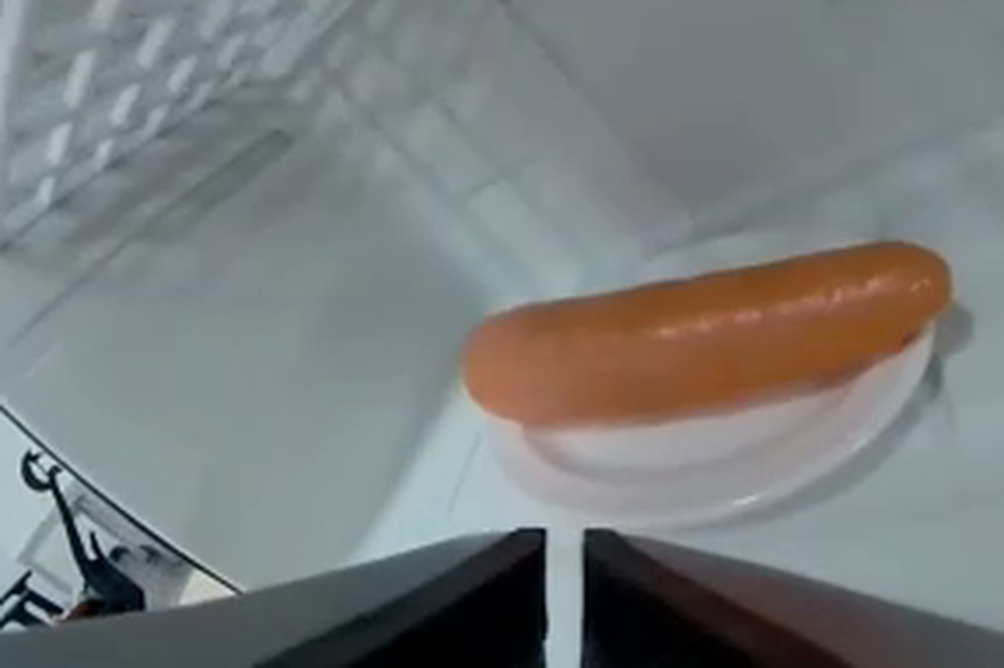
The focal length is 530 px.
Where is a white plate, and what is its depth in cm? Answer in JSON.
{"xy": [711, 466], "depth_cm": 15.9}
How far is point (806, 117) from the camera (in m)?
0.203
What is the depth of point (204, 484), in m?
0.168
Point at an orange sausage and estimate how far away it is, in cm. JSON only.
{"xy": [732, 337], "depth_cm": 15.4}
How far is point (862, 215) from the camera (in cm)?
19.7
